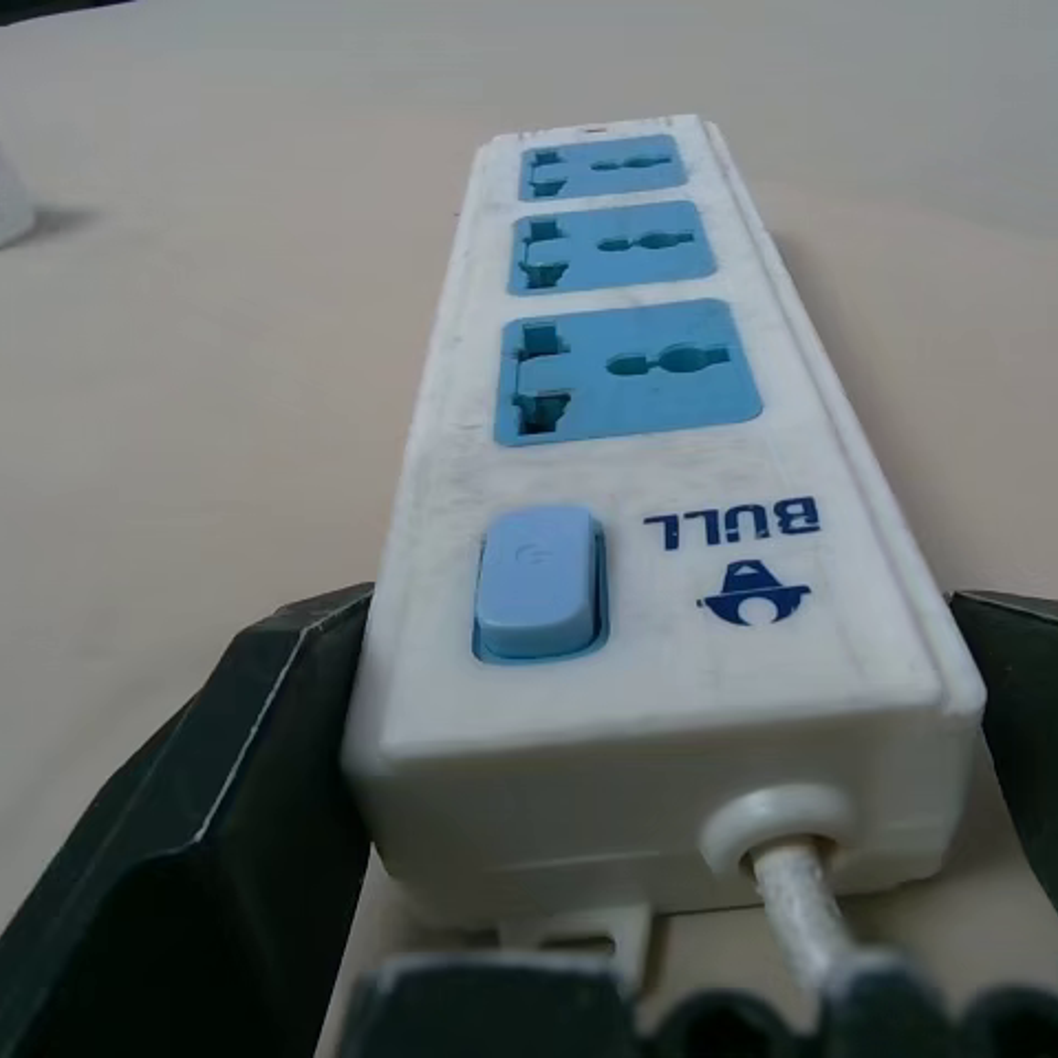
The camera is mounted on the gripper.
[request] Give the 3D distance separating the power strip near (664, 649) and the pale blue switch near (538, 585). Answer in a sentence.
[reply] I'd say 0.5 in.
[request] I'm wondering whether the power strip near (664, 649) is less wide than 1.3 in. Write 1 for yes and 0 for no.
[reply] 0
[request] Camera distance of the pale blue switch near (538, 585)? Answer in a sentence.
[reply] The depth is 3.2 in.
